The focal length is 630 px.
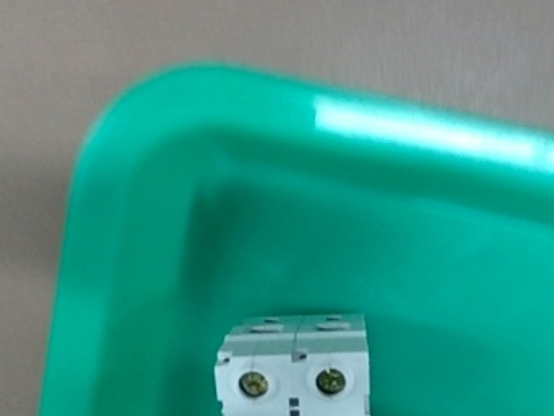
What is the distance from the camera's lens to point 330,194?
0.18m

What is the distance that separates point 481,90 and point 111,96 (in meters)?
0.11

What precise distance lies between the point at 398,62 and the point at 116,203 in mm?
87

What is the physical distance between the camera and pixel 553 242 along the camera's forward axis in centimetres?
17.7

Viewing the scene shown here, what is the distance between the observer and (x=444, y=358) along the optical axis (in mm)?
184

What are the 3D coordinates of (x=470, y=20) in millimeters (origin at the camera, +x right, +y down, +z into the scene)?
(55, -53, 177)

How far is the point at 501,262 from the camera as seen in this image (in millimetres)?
179

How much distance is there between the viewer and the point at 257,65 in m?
0.19

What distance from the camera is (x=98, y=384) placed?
17.6cm

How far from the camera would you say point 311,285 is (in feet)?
0.61

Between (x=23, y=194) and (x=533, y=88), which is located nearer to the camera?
(x=533, y=88)

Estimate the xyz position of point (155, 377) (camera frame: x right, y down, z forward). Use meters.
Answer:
(-0.037, 0.052, 0.193)

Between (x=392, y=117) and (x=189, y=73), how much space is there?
0.05m

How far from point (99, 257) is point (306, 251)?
0.188ft

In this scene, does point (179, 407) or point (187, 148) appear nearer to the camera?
point (187, 148)

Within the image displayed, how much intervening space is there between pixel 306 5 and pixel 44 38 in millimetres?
76

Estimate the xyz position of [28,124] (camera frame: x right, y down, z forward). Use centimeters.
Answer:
(-7.3, -2.4, 19.5)

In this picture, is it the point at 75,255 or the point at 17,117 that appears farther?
the point at 17,117

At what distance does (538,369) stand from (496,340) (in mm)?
16

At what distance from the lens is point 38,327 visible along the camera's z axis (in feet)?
0.66

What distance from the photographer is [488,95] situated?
178 millimetres
